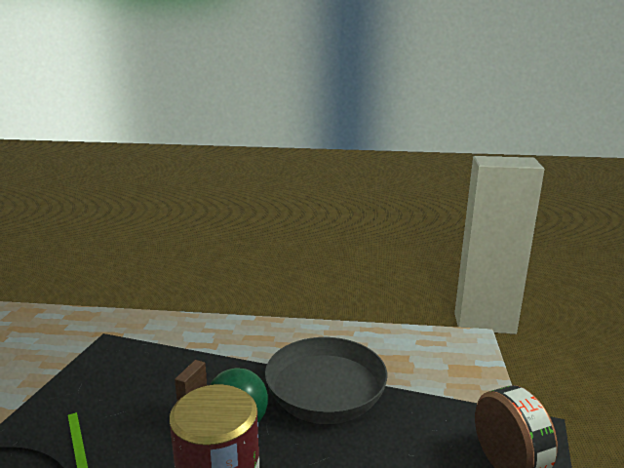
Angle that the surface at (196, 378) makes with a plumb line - 1 degree
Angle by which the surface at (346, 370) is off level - 0 degrees
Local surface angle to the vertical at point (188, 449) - 0 degrees
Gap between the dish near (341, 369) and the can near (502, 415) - 10.2 cm
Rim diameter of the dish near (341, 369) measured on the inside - 13.9 cm
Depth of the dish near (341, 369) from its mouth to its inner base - 2.1 cm
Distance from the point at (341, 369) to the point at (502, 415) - 22.0 cm
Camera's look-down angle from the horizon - 23 degrees
